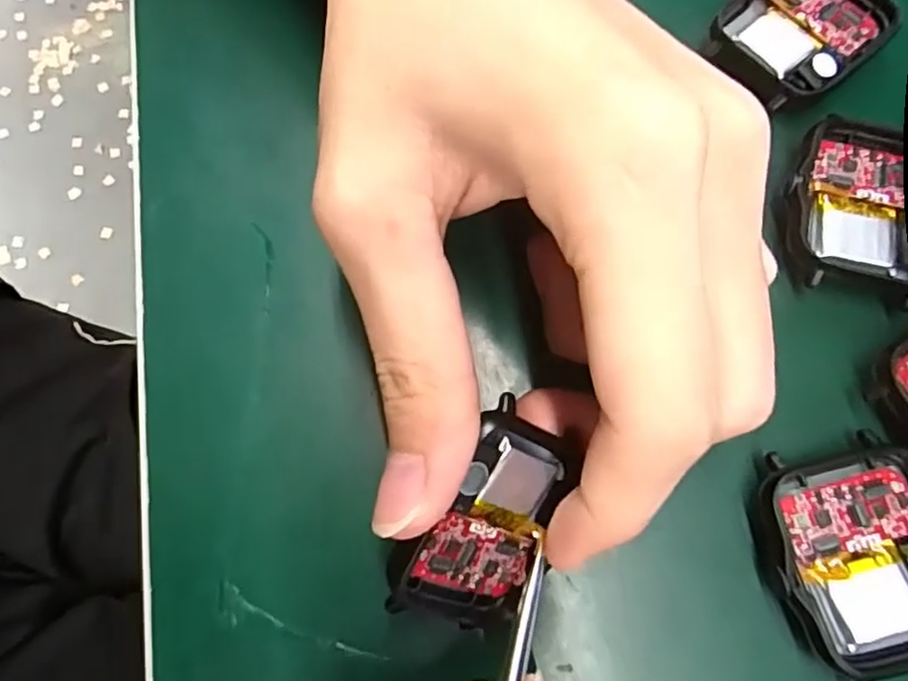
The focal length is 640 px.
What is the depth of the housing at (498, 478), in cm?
13.4
